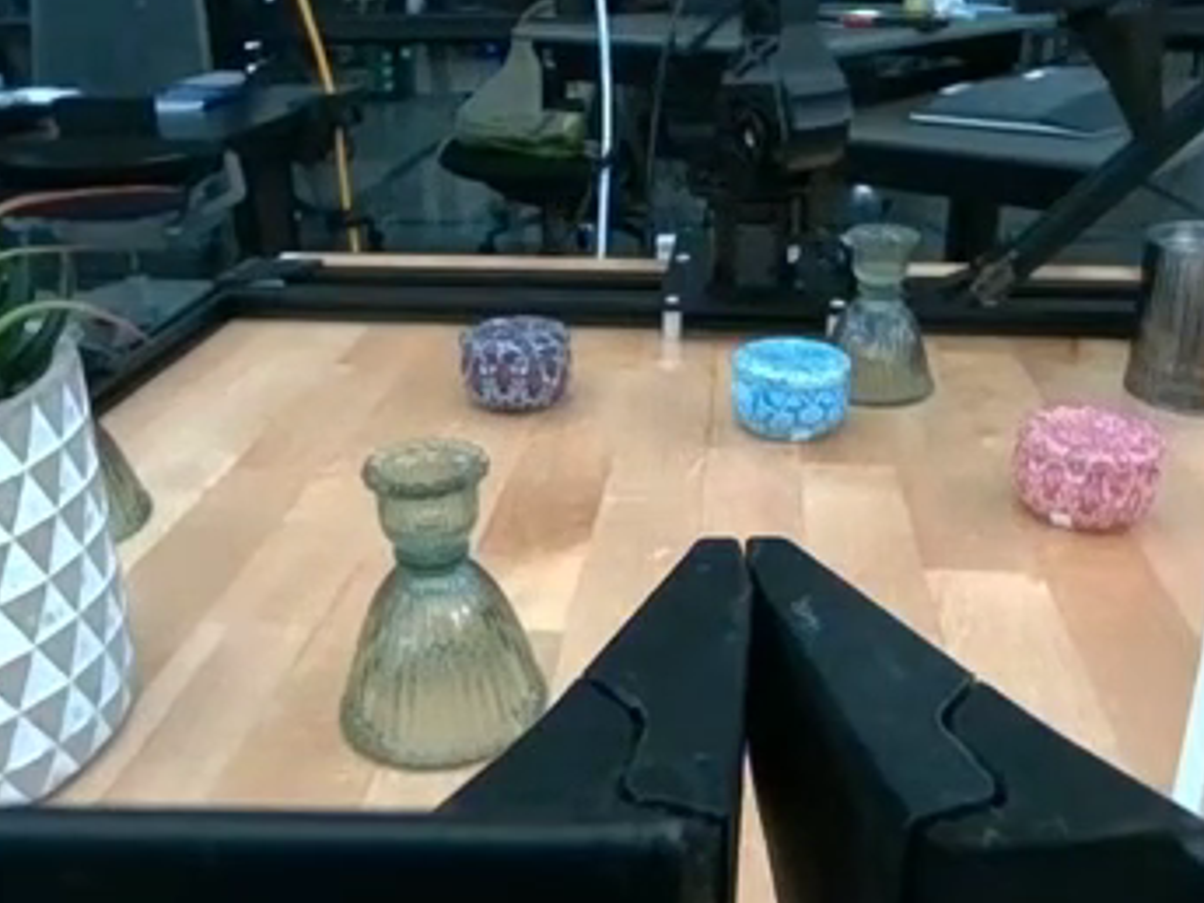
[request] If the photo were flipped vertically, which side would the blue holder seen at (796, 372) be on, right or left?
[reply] right
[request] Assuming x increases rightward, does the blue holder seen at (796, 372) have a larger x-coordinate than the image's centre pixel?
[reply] yes
